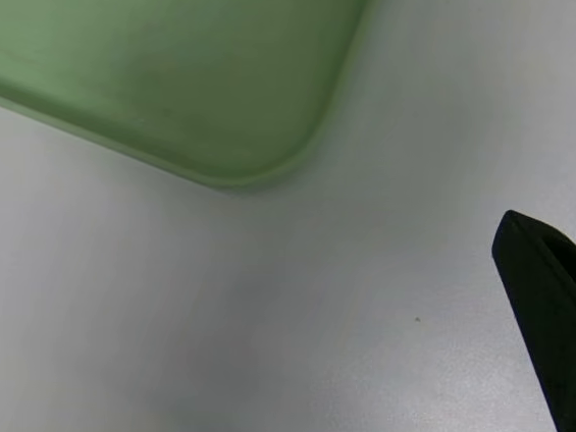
Q: the depth at the spot at pixel (540, 429), in cm? Just the number.
A: 21.6
Q: Tell me if the spot at pixel (475, 198) is nearer to the camera than 30 cm. Yes or no?
A: yes
Q: The spot at pixel (10, 73) is less than 40 cm from camera, true? Yes or no?
A: yes
Q: Camera distance of the spot at pixel (234, 147), in cm? Just the number.
A: 22.3
Q: Measure the straight-line distance from the spot at pixel (481, 419) to the spot at pixel (540, 429). In cm, please. Just the number.
A: 1.7
